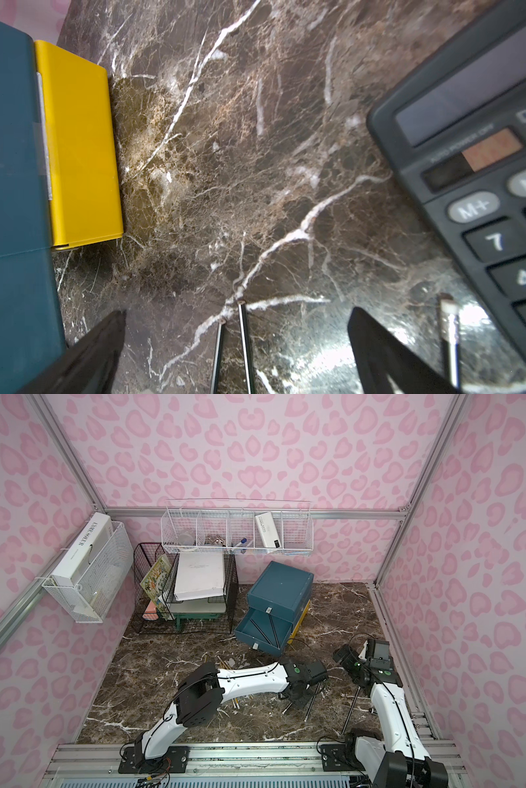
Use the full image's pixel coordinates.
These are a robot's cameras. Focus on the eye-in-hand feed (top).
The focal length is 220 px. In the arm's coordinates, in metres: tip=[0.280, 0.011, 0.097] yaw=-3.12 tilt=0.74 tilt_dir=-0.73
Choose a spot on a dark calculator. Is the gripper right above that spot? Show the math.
Dark calculator: at (482, 154)
Spot straight below the gripper: (296, 270)
Gap right in the image ≈ 0.091 m
Gap up in the image ≈ 0.069 m
Image right, in the arm's axes = (cos(yaw), sin(yaw)) = (cos(-3.12), sin(-3.12)) = (-1.000, -0.022)
Image up, in the arm's axes = (-sin(yaw), cos(yaw)) = (0.022, -1.000)
Move = gap right * image right + gap up * image up = 0.091 * (-1.000, -0.022) + 0.069 * (0.022, -1.000) = (-0.089, -0.071) m
Target = tip + move = (0.280, 0.011) + (-0.089, -0.071) = (0.191, -0.060) m
Distance to move = sqrt((-0.089)^2 + (-0.071)^2) = 0.114 m
Lined up (within 0.02 m)? 0.114 >= 0.02, so no
